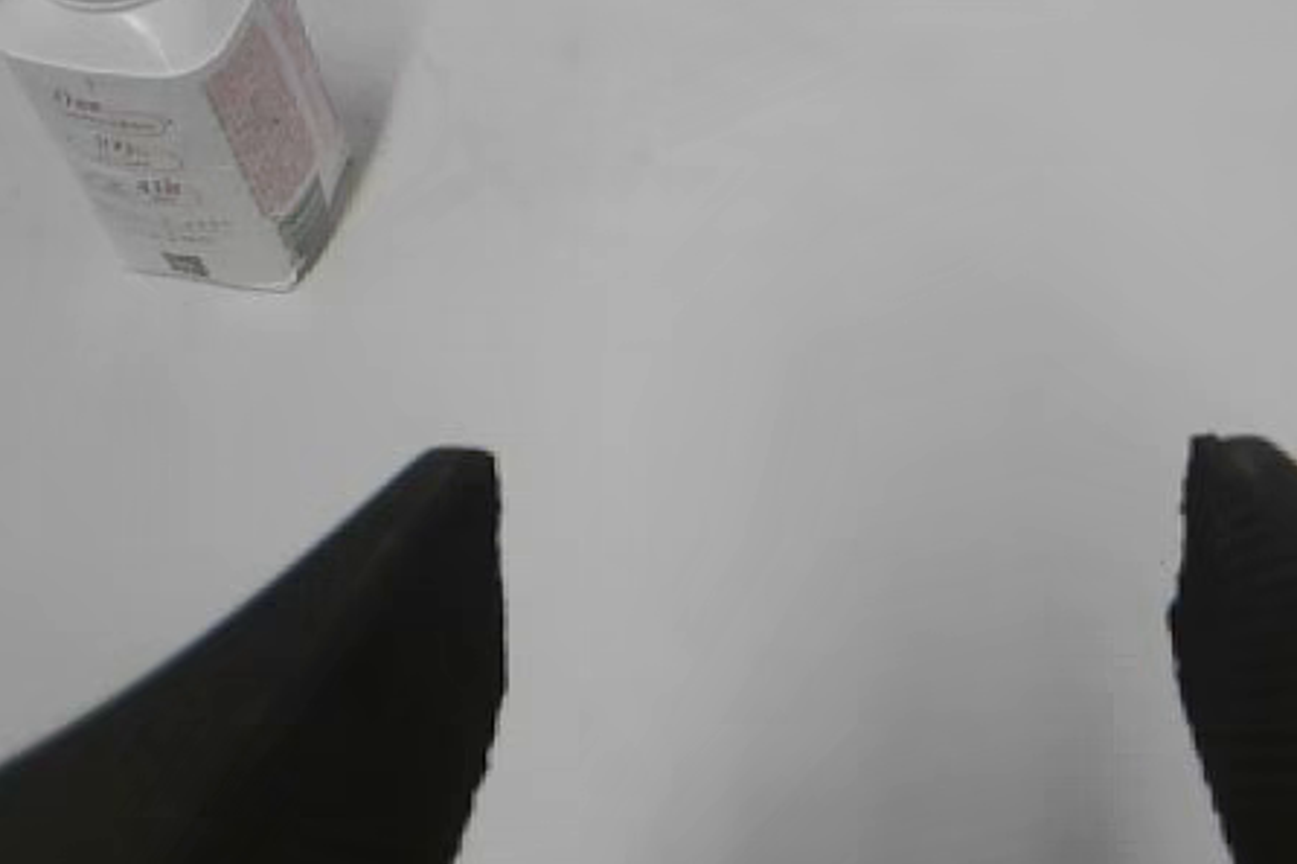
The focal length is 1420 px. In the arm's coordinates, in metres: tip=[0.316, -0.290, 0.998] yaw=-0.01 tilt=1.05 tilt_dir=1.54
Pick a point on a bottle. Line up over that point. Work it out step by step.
Bottle: at (199, 132)
Spot straight below the gripper: below the picture
Gap right in the picture ≈ -0.153 m
Gap up in the picture ≈ 0.190 m
Picture right, in the arm's axes = (cos(yaw), sin(yaw)) = (cos(-0.01), sin(-0.01)) = (1.000, -0.010)
Picture up, in the arm's axes = (-sin(yaw), cos(yaw)) = (0.010, 1.000)
Move = gap right × picture right + gap up × picture up = -0.153 × (1.000, -0.010) + 0.190 × (0.010, 1.000) = (-0.151, 0.192) m
Target = tip + move = (0.316, -0.290) + (-0.151, 0.192) = (0.165, -0.098) m
Distance to move = √((-0.151)² + 0.192²) = 0.244 m
Already lined up (within 0.02 m)? 0.244 ≥ 0.02, so no
